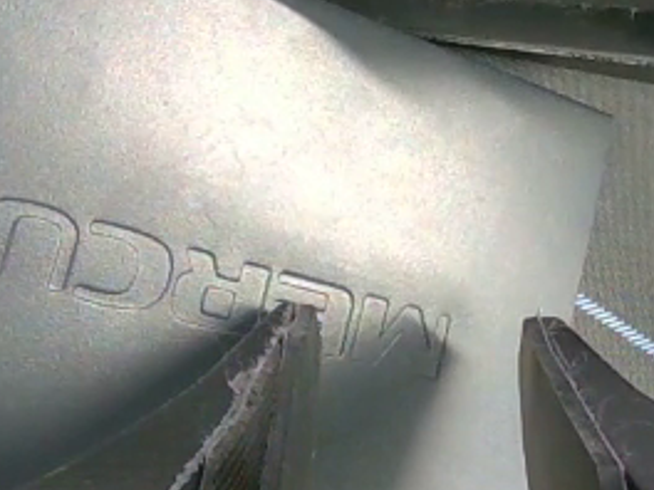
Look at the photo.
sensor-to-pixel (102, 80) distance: 5.7 inches
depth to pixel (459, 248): 6.5 inches
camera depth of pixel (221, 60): 6.0 inches
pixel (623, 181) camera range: 8.2 inches
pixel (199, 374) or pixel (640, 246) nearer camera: pixel (199, 374)
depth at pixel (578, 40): 6.6 inches
